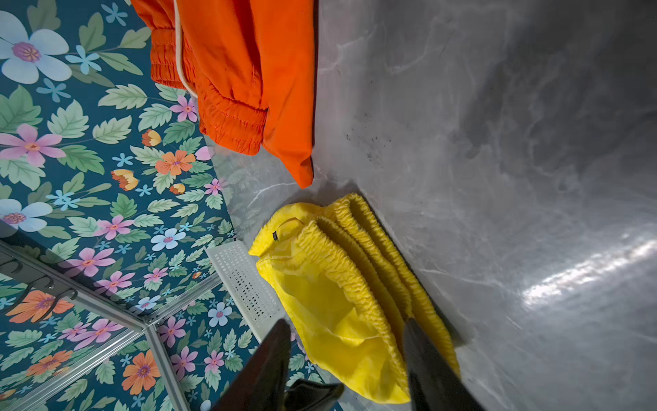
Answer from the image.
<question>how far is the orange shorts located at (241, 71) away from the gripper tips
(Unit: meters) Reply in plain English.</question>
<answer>Straight-line range from the fingertips to the orange shorts located at (241, 71): 0.191m.</answer>
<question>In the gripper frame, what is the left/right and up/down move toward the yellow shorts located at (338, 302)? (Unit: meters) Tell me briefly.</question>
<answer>Go 0.003m left and 0.060m down.</answer>
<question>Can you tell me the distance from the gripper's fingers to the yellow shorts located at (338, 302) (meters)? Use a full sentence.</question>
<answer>From the end effector fingertips to the yellow shorts located at (338, 302) it is 0.088m.</answer>
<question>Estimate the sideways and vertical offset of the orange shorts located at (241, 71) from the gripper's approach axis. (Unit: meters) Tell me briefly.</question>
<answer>The gripper should go 0.080m left and 0.090m up.</answer>
